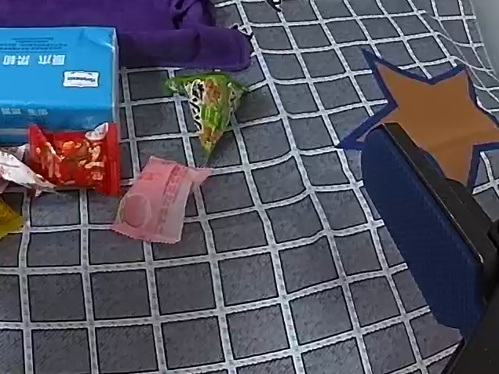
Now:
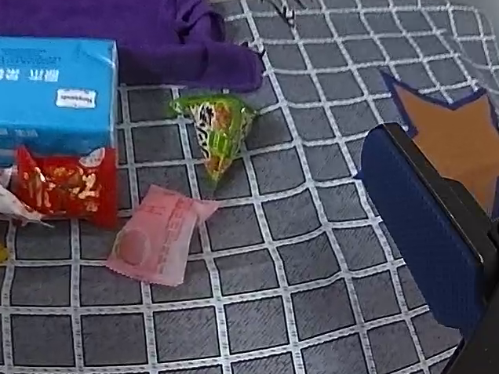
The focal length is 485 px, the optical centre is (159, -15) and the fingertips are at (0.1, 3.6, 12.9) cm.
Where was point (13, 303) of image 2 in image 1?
[29, 265]
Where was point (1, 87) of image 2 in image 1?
[13, 72]
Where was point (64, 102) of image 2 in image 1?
[70, 82]
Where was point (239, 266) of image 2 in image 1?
[231, 227]
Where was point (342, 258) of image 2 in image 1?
[325, 218]
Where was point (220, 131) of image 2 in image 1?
[210, 104]
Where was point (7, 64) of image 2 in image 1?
[18, 51]
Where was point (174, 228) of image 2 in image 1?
[171, 192]
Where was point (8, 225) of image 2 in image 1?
[23, 196]
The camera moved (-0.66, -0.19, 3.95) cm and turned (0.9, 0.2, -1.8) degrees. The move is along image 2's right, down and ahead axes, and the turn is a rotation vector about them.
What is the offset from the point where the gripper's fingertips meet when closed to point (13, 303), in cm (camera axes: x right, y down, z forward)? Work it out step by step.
In image 1: (29, 265)
Lens distortion: too large to triangulate
Depth by eye: about 23.4 cm
Right of the camera: about -8.7 cm
Down from the camera: about 19.0 cm
From the fingertips = (right, down, depth) - fingertips = (-8.7, 19.0, 23.4) - (0.1, 3.6, 12.9) = (-8.8, 15.4, 10.5) cm
Between the fingers? no
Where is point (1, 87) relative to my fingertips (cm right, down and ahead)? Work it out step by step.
In image 1: (13, 72)
Lens distortion: too large to triangulate
Depth by eye: about 31.5 cm
Right of the camera: about -10.9 cm
Down from the camera: about 7.0 cm
From the fingertips = (right, down, depth) - fingertips = (-10.9, 7.0, 31.5) - (0.1, 3.6, 12.9) = (-11.0, 3.4, 18.6) cm
Between the fingers? no
